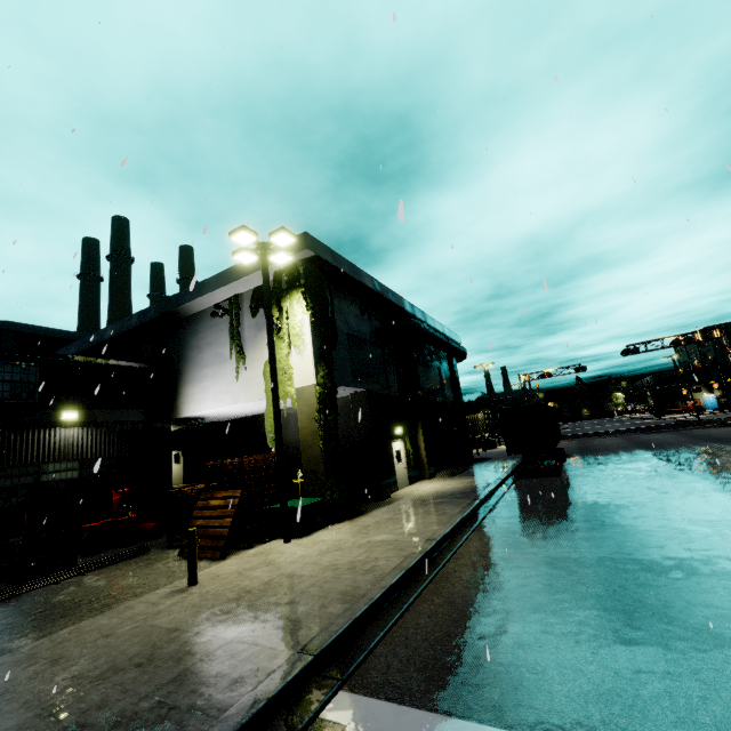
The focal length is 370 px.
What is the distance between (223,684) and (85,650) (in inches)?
123

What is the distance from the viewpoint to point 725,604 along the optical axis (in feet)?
17.1

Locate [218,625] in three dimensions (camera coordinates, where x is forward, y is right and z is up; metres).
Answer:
(6.07, -2.44, -4.32)

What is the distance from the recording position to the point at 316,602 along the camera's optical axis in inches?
254

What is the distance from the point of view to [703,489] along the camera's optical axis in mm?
11805

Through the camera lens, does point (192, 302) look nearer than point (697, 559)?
No

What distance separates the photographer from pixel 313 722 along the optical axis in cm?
401

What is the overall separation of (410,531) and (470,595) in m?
3.91

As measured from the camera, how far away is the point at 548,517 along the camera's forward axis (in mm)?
10867

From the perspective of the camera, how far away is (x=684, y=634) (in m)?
4.67

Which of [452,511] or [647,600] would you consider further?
[452,511]

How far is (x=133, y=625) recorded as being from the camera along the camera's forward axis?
652 cm

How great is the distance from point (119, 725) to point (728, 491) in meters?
15.5

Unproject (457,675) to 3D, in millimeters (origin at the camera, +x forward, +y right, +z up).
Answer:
(4461, 1122, -3785)

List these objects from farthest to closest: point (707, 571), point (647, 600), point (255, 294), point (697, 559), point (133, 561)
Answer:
point (255, 294) > point (133, 561) > point (697, 559) > point (707, 571) > point (647, 600)

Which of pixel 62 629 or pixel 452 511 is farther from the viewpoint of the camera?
pixel 452 511

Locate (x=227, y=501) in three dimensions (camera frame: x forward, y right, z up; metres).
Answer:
(11.52, -4.34, -4.30)

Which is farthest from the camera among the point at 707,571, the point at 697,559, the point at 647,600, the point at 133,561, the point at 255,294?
the point at 255,294

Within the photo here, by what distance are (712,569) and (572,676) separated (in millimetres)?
4195

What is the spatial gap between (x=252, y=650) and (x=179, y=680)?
3.02 ft

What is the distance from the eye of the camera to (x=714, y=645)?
4383mm

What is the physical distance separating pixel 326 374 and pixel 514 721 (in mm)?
11171

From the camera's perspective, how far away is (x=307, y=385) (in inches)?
534
